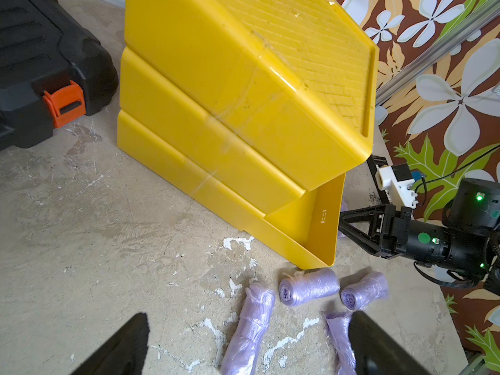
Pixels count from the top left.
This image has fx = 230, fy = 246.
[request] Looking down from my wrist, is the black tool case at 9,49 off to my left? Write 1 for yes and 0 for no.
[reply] 1
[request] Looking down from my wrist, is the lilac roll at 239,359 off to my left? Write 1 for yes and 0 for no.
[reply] 1
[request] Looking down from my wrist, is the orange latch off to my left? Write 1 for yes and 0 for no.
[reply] 1
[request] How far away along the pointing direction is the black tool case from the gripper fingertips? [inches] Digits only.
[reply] 7.2
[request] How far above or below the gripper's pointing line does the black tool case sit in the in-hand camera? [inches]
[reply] up by 4.1
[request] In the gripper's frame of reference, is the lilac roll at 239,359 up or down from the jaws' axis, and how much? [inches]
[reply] down by 7.4
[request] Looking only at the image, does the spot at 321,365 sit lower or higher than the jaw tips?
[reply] lower
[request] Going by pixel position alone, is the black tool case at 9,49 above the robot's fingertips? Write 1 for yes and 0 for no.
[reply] 1
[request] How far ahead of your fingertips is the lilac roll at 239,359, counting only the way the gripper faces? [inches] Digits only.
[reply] 3.7
